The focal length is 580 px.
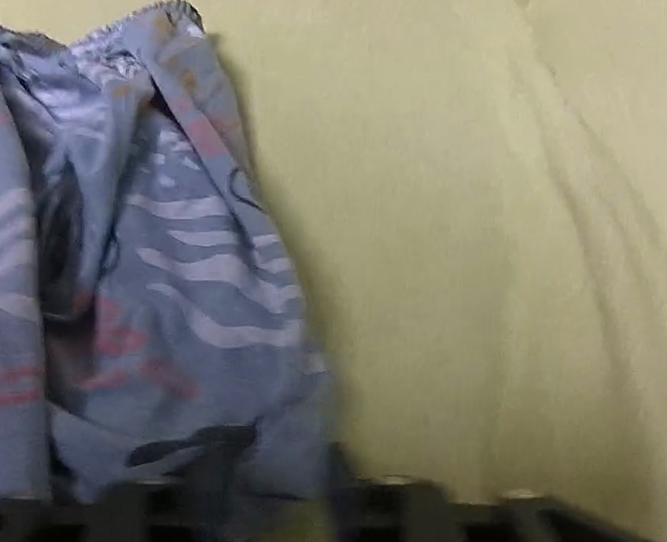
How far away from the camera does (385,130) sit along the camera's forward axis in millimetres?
267

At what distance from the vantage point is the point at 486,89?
0.943 feet

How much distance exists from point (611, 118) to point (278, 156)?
16.6 centimetres

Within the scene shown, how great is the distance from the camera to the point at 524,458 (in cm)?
16.6

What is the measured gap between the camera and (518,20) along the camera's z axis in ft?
1.108

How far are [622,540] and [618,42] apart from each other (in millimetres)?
333

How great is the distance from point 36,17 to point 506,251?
0.395m

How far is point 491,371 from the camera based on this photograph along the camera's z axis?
0.612 feet

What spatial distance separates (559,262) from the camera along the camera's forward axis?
0.697 feet

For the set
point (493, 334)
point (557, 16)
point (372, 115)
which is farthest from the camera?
point (557, 16)

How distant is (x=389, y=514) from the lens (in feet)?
0.302

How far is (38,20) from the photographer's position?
0.388 meters

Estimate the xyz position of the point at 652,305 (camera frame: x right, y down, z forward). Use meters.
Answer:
(0.119, 0.010, 0.195)

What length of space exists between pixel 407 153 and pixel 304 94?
69 mm

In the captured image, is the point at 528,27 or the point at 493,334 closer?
the point at 493,334

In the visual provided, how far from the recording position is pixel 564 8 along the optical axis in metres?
0.348

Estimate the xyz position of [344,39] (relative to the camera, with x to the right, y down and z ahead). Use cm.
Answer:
(0.8, -13.3, 32.2)

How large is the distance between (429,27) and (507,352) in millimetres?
223

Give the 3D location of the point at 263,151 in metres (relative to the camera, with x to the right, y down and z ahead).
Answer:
(-0.031, -0.054, 0.262)

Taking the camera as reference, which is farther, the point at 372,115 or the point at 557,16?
the point at 557,16

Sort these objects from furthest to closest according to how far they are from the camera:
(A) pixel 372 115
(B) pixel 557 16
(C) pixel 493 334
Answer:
(B) pixel 557 16
(A) pixel 372 115
(C) pixel 493 334

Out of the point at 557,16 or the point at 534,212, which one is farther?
the point at 557,16

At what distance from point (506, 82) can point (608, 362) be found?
0.549ft
